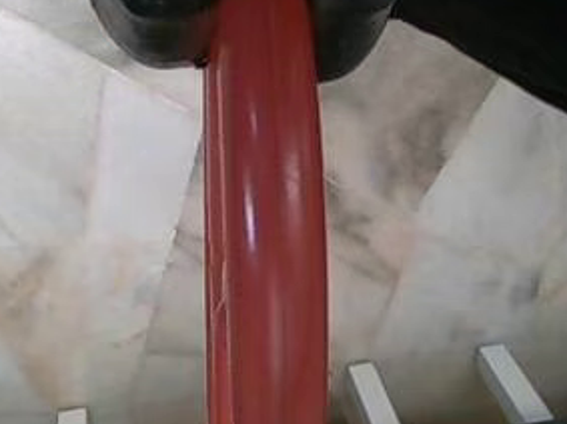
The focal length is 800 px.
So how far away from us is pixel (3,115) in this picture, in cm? It's roughly 85.0 cm from the lens.
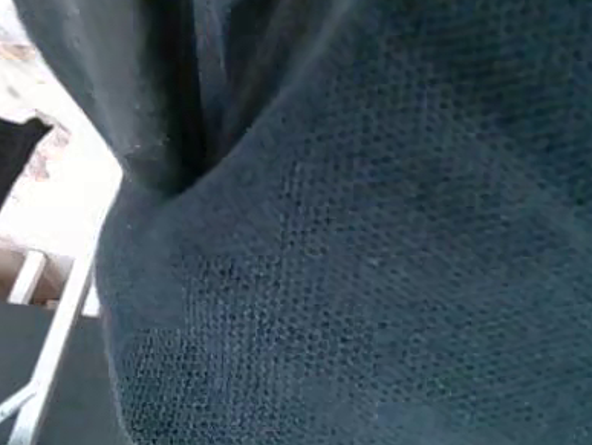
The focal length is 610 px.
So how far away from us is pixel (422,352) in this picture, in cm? It's roughly 6.6 cm from the lens.
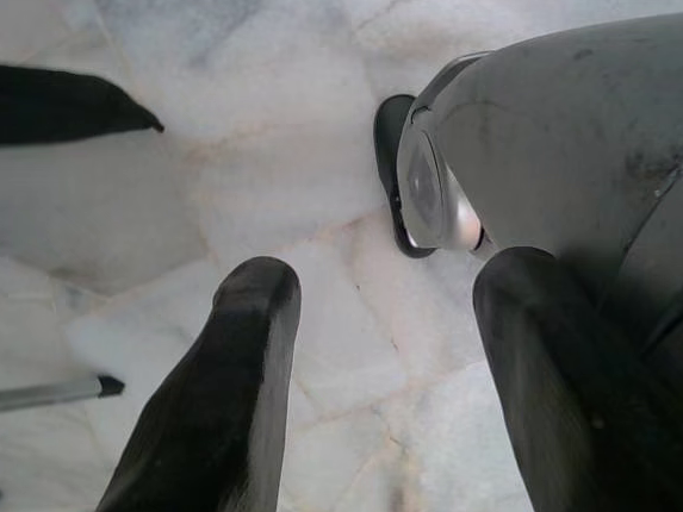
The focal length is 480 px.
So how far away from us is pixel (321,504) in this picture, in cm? It's roughly 72.0 cm from the lens.
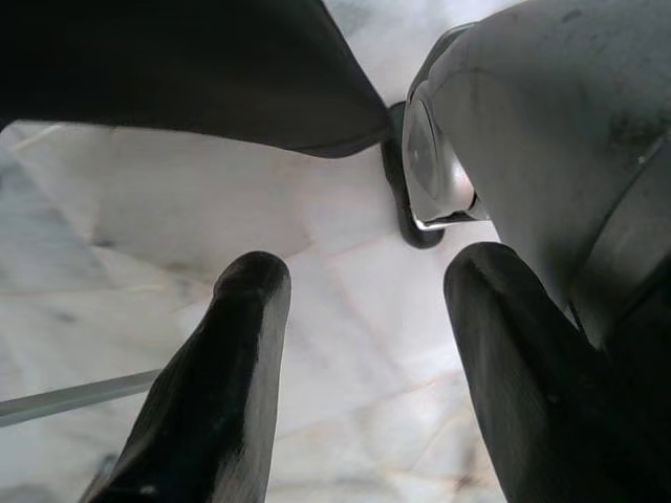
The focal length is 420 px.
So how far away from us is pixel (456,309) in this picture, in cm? It's roughly 10.1 cm from the lens.
